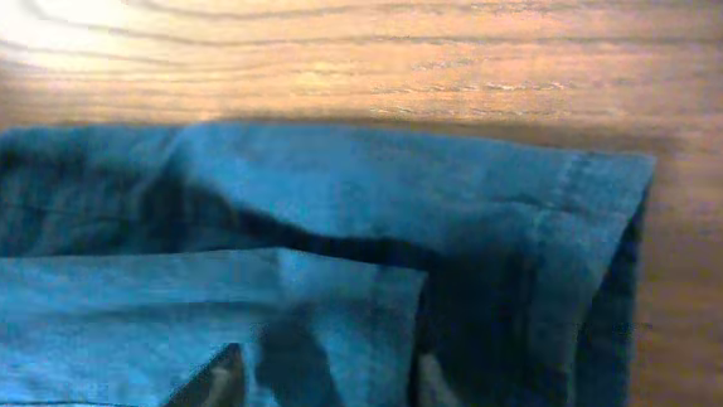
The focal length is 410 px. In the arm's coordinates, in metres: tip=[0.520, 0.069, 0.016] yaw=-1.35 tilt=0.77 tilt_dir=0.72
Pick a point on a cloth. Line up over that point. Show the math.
Cloth: at (357, 250)
Where the gripper would land: (327, 374)
Offset right in the image: about 0.002 m
Offset up in the image: about 0.032 m
Image right, in the arm's axes = (cos(yaw), sin(yaw)) = (cos(-1.35), sin(-1.35)) = (0.219, -0.976)
Image up, in the arm's axes = (-sin(yaw), cos(yaw)) = (0.976, 0.219)
Move = offset right * image right + offset up * image up = 0.002 * (0.219, -0.976) + 0.032 * (0.976, 0.219) = (0.032, 0.005) m
Target = tip + move = (0.520, 0.069) + (0.032, 0.005) = (0.552, 0.074) m
Length of the move = sqrt(0.032^2 + 0.005^2) = 0.032 m
Lined up before moving (within 0.02 m)? 0.032 >= 0.02, so no
